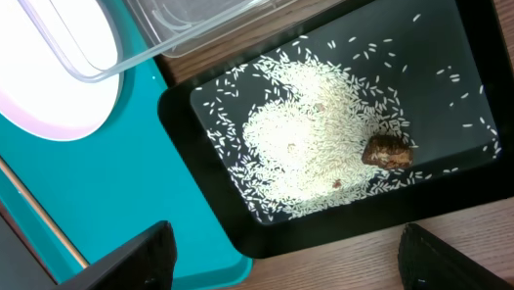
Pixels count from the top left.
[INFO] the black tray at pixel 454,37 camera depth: 247 millimeters
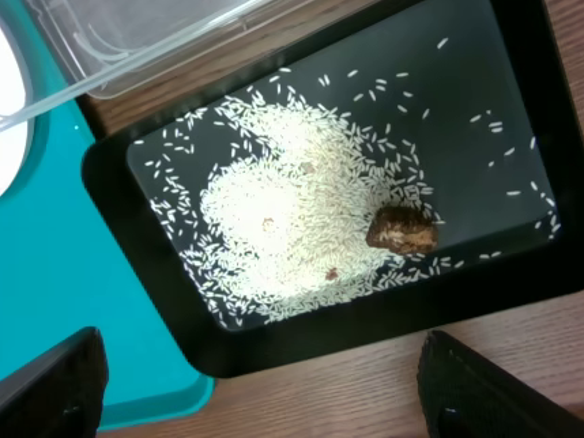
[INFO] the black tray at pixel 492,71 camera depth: 247 millimeters
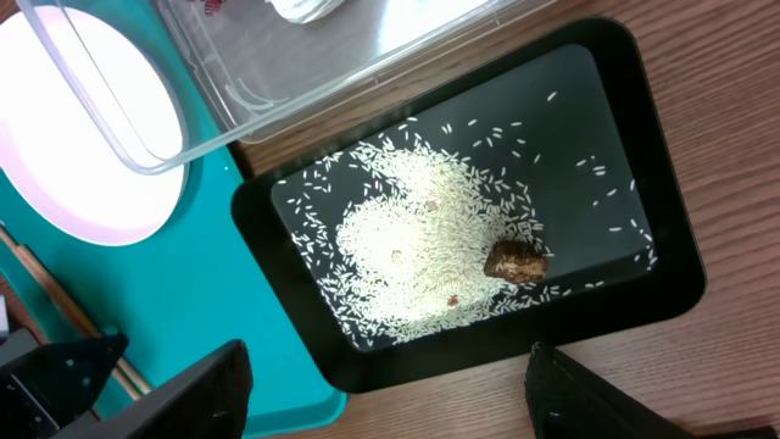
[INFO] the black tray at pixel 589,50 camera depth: 237 millimeters
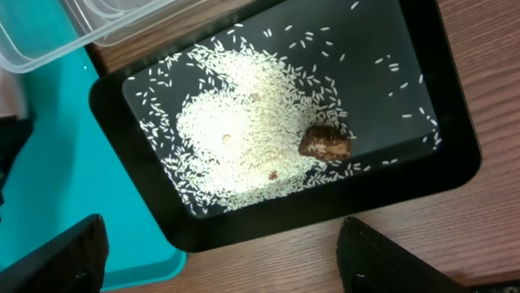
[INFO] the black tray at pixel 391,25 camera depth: 247 millimeters
